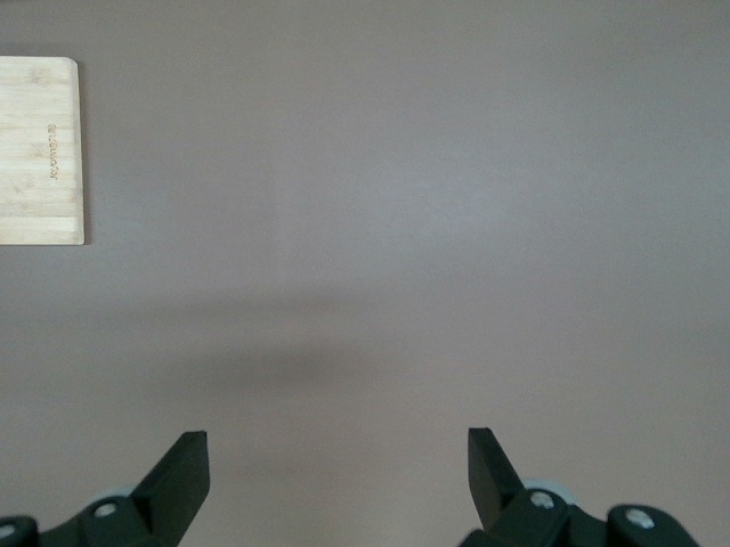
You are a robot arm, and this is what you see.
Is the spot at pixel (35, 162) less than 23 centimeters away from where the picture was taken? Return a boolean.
false
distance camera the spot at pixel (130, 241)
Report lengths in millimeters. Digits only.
594
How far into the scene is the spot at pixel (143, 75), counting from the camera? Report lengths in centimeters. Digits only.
58
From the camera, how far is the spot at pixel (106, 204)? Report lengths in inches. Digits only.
23
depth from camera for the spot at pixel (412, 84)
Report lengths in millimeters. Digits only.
579
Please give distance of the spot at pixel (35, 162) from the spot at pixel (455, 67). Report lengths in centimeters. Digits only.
56
